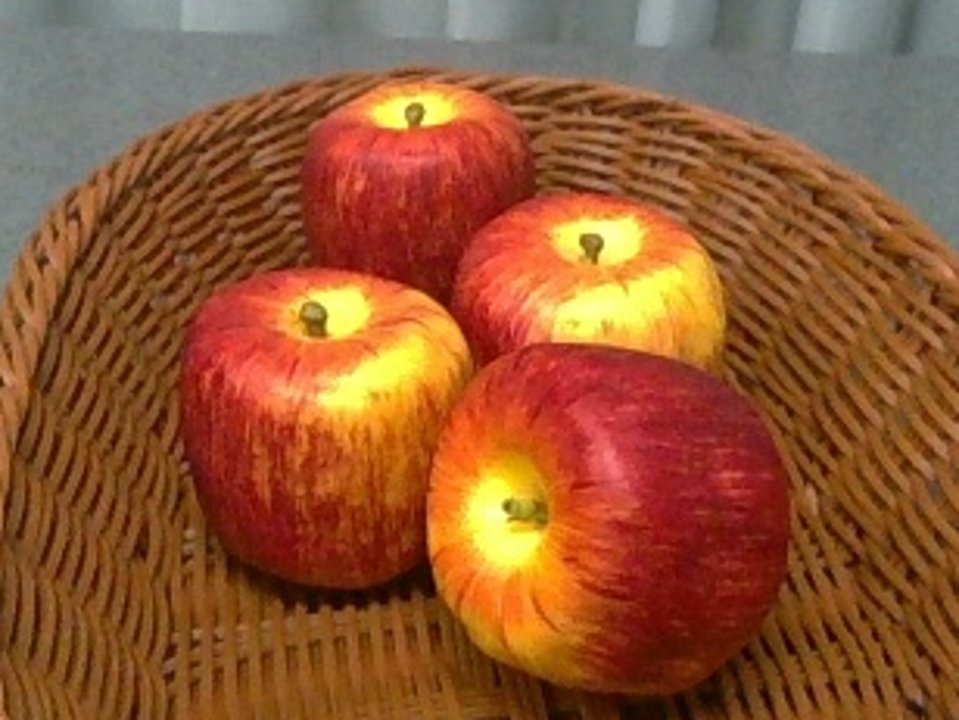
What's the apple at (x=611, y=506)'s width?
I'd estimate 7.0 cm.
